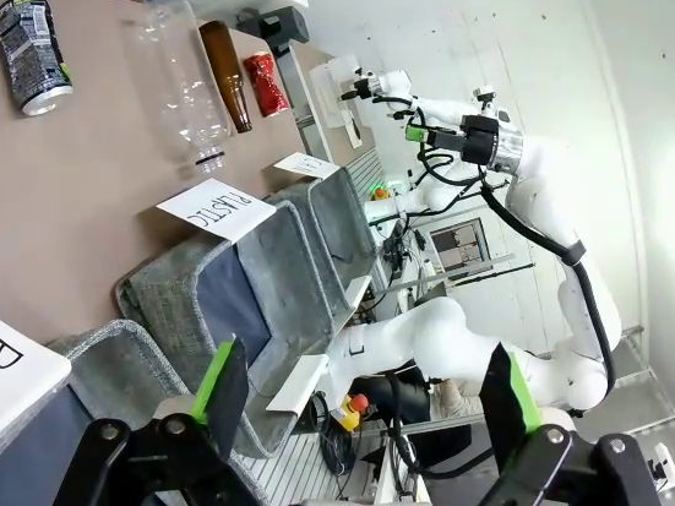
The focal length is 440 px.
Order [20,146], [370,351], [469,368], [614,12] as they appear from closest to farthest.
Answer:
1. [20,146]
2. [469,368]
3. [370,351]
4. [614,12]

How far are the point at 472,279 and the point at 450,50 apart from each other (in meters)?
1.78

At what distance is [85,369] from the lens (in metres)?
0.32

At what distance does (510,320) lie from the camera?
147.61 inches

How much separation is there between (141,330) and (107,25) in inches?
15.71

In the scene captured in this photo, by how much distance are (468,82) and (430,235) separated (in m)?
1.22

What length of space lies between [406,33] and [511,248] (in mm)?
1911

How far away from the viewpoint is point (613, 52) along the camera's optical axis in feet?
8.84

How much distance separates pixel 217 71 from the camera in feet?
2.17

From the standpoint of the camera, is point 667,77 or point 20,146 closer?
point 20,146

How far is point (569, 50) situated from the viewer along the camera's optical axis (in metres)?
2.82

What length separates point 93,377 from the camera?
32.7 cm

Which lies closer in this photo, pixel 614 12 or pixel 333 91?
pixel 333 91

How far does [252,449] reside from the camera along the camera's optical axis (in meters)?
0.41

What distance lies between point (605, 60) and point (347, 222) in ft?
10.09

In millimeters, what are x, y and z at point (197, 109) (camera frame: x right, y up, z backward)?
(-208, 213, -617)

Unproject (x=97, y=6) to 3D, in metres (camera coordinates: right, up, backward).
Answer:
(-0.299, 0.306, -0.437)

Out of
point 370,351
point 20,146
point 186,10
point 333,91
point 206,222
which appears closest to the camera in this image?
point 20,146

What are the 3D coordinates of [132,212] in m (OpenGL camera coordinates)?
(-0.224, 0.044, -0.452)

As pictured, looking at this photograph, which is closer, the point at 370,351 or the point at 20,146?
the point at 20,146

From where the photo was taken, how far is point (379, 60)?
317.4 cm

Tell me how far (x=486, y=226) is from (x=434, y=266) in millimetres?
804

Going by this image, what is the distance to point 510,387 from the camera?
0.12 m
